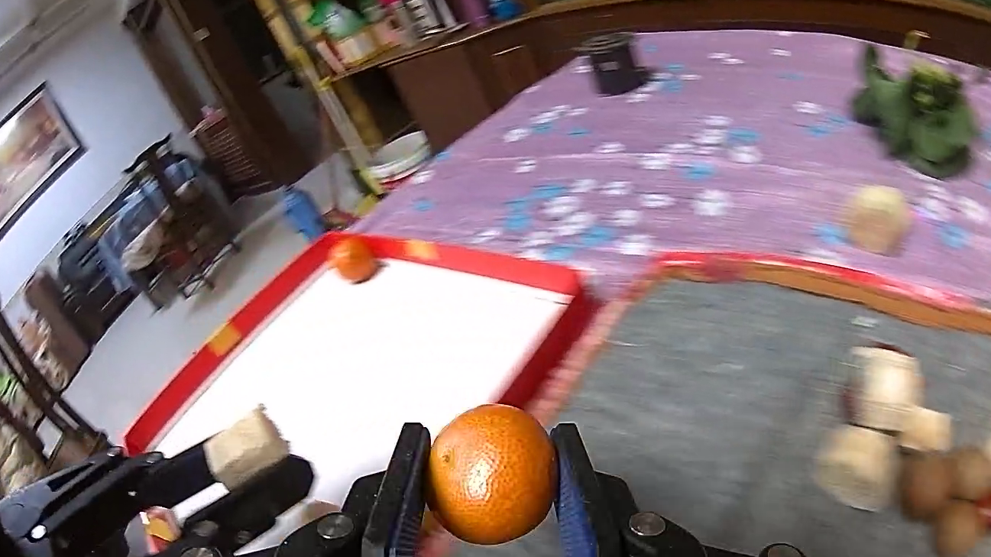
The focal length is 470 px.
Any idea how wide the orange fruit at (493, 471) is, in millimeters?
28
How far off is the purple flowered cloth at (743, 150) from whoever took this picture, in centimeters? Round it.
31
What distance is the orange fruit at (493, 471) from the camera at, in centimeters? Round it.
9
